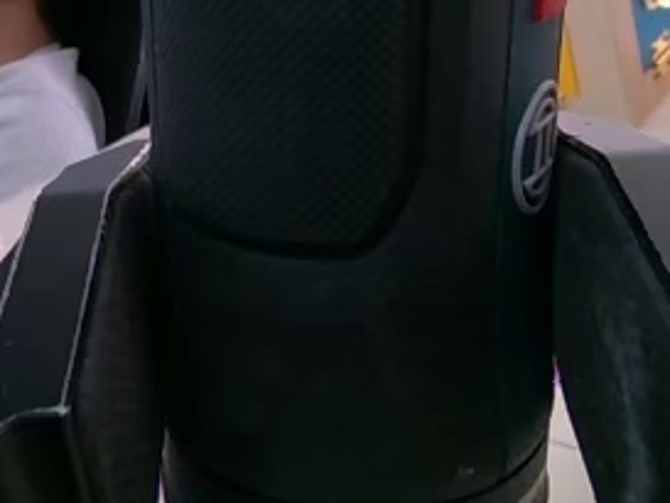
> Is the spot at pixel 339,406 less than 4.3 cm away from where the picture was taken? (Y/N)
N.
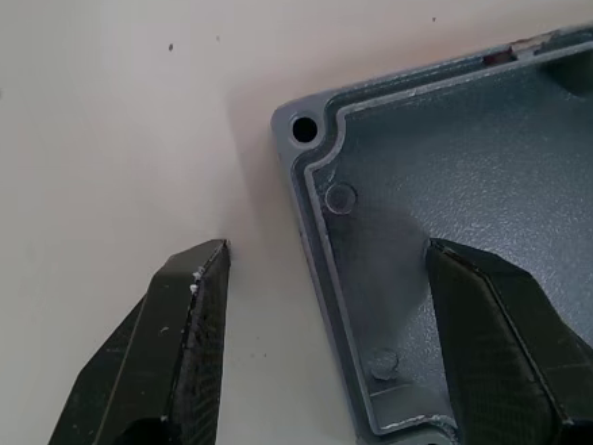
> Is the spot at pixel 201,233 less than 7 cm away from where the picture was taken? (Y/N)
N.
